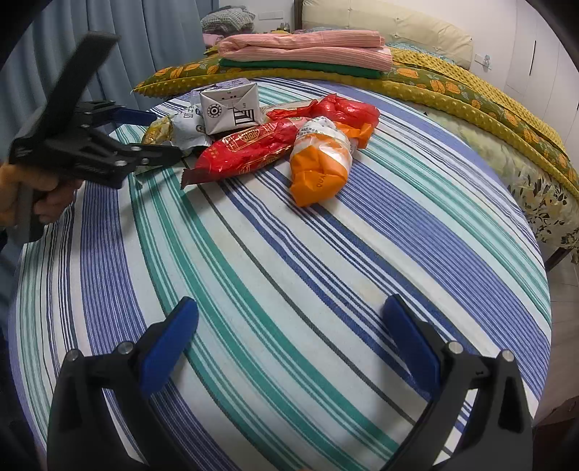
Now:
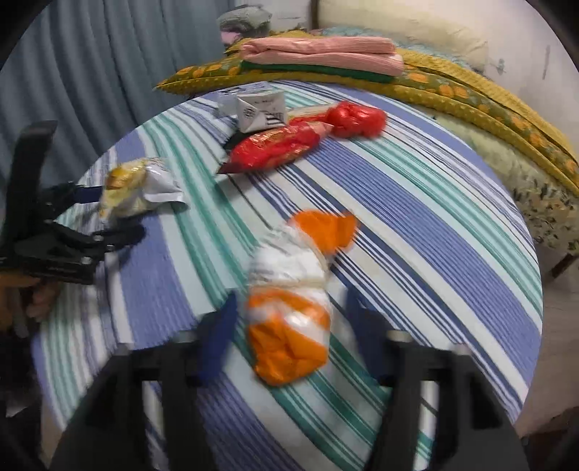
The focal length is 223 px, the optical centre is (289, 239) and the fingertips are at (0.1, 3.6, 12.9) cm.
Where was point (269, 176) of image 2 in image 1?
[245, 184]
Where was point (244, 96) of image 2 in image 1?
[208, 92]
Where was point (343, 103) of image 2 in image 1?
[329, 97]
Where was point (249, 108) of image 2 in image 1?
[214, 105]
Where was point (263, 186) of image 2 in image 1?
[238, 196]
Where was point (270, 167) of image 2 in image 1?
[246, 172]
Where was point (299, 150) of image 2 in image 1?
[279, 150]
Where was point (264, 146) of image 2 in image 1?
[237, 148]
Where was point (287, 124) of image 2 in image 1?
[263, 121]
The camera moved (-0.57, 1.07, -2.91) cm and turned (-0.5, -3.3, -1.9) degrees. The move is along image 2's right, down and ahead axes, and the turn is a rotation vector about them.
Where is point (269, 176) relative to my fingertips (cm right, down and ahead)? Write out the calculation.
In image 1: (245, 184)
Lens distortion: small
Corrected for the turn = (245, 184) rotated by (0.5, 3.3, 1.9) degrees = (260, 181)
Disparity in x = 260 − 269 = -9 px, too small to triangulate
Depth by eye ≈ 20.2 cm
Right of the camera = (x − centre x) × depth / focal length = (269 − 289) × 20.2 / 223 = -1.8 cm
Down from the camera = (y − centre y) × depth / focal length = (176 − 239) × 20.2 / 223 = -5.7 cm
From the fingertips = (right, down, depth) − fingertips = (-1.8, -5.7, 20.2) − (0.1, 3.6, 12.9) = (-1.9, -9.3, 7.3) cm
Between the fingers? no
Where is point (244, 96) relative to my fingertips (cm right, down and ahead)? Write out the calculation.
In image 1: (208, 92)
Lens distortion: too large to triangulate
Depth by eye ≈ 17.3 cm
Right of the camera ≈ -4.2 cm
Down from the camera ≈ -13.2 cm
From the fingertips = (right, down, depth) − fingertips = (-4.2, -13.2, 17.3) − (0.1, 3.6, 12.9) = (-4.3, -16.8, 4.4) cm
Between the fingers? no
